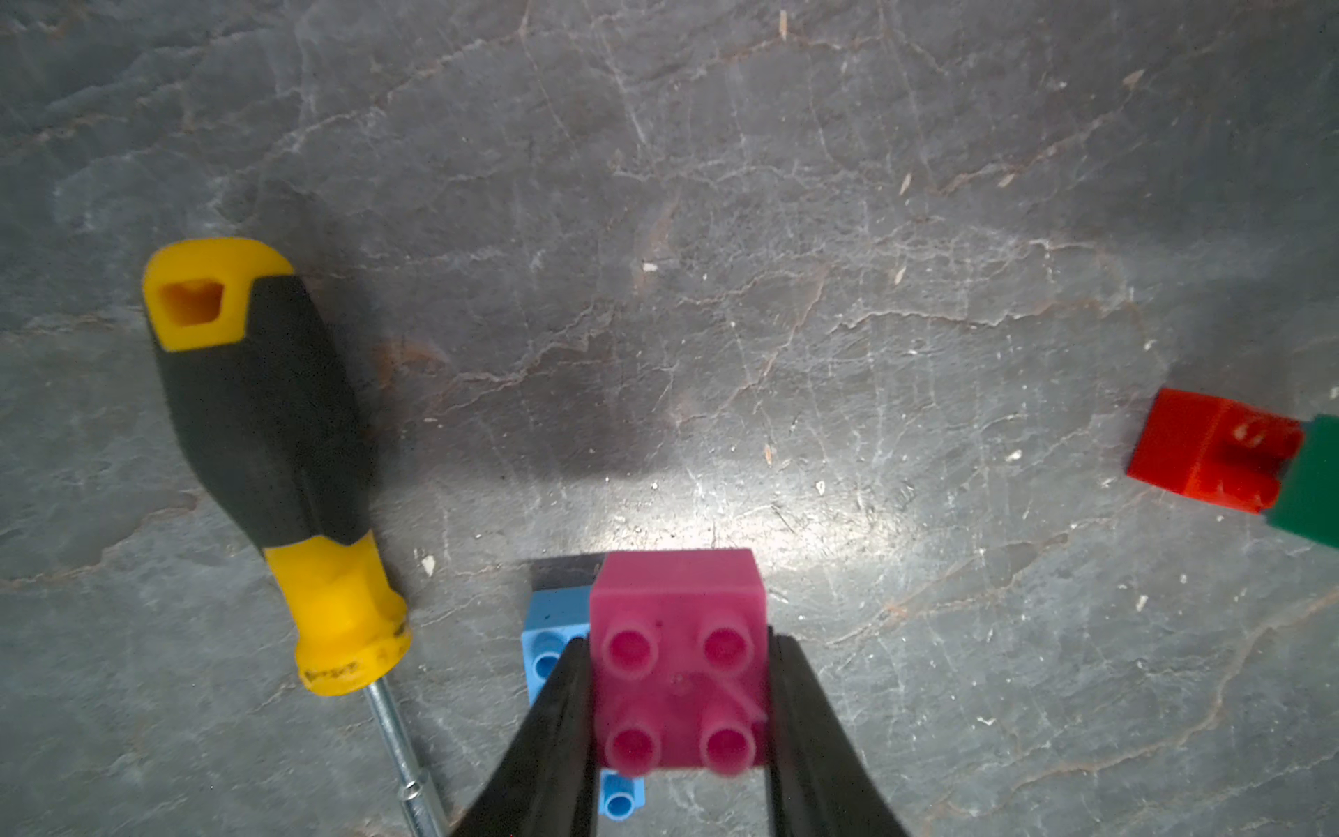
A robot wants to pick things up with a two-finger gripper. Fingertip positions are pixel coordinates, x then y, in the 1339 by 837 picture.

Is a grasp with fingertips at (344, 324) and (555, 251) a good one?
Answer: No

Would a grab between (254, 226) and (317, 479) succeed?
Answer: No

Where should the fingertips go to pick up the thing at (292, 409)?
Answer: [[245, 614], [455, 430]]

